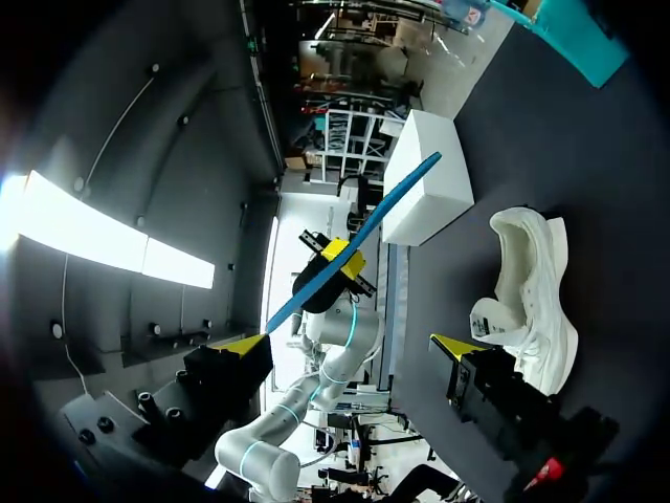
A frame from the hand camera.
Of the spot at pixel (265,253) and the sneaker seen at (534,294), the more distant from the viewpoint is the spot at pixel (265,253).
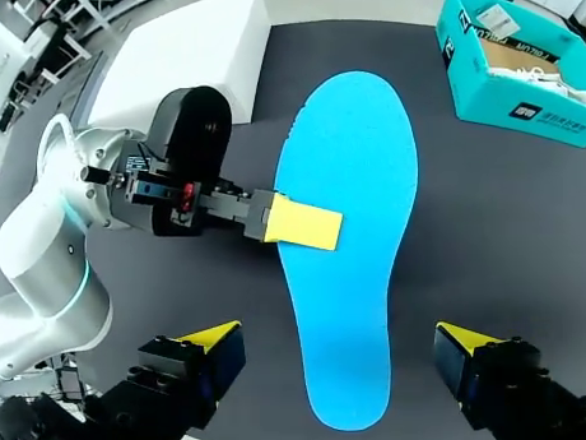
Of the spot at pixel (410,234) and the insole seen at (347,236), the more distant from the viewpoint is the spot at pixel (410,234).
